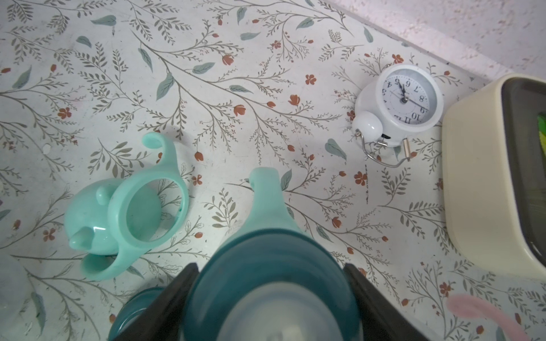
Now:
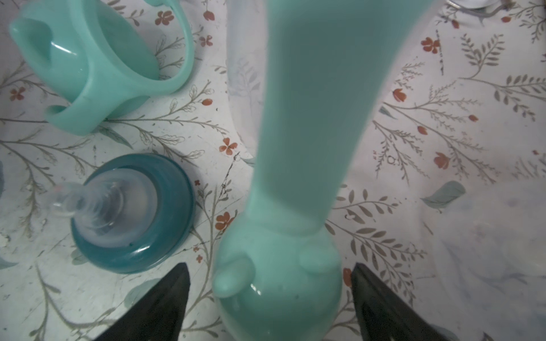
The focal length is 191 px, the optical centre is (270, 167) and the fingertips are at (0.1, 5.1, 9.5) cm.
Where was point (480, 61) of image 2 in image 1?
[393, 191]
